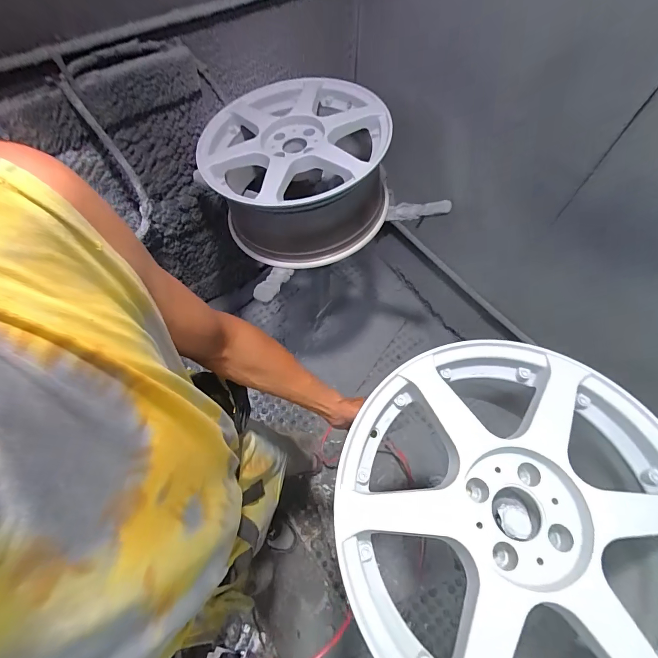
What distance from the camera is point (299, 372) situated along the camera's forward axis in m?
0.52

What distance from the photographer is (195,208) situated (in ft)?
3.81

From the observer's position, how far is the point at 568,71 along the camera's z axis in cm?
72.0

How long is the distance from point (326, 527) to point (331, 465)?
0.22 metres

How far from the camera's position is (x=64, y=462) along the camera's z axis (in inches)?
7.17

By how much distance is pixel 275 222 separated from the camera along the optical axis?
79.5 cm

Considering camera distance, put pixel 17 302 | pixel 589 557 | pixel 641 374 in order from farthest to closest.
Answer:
pixel 641 374 → pixel 589 557 → pixel 17 302

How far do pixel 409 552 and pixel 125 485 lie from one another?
132.1cm

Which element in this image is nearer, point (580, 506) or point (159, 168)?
point (580, 506)

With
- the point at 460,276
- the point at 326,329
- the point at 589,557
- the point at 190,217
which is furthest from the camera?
the point at 326,329

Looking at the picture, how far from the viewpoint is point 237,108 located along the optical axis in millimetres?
886

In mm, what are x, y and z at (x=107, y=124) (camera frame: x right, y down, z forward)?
(-542, -499, 845)

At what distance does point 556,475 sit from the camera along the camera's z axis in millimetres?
430

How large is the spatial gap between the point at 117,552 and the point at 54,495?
0.249 ft

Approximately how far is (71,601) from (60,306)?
0.16m

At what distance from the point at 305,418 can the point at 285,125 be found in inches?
44.06

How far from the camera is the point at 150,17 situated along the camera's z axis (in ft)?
2.54

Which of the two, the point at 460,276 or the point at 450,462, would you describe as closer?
the point at 450,462

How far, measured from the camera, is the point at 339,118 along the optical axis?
803 mm

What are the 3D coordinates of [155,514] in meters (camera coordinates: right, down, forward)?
(-0.129, 0.139, 0.258)

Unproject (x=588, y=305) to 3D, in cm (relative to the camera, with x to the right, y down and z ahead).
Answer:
(77.7, -7.0, 103.6)

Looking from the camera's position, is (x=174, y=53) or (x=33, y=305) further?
(x=174, y=53)

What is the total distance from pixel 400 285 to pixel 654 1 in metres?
1.23
